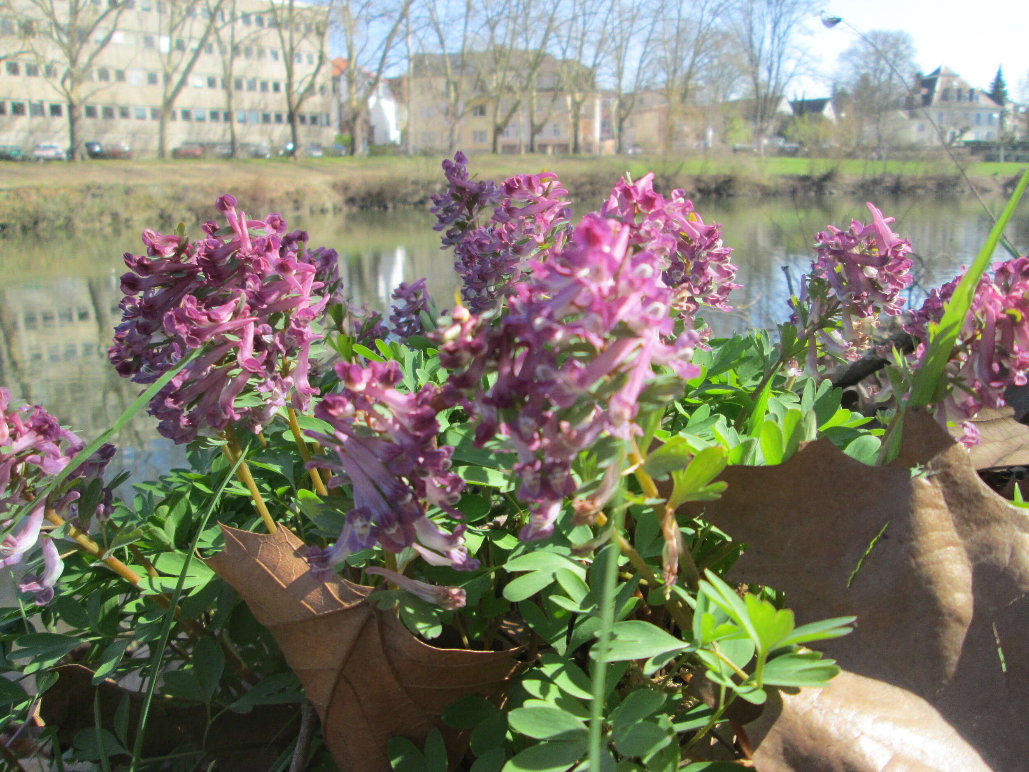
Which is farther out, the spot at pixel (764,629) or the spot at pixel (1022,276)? The spot at pixel (1022,276)
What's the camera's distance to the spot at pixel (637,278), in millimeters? 165 mm
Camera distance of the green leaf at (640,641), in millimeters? 199 mm
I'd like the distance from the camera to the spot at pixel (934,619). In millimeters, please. 205 mm
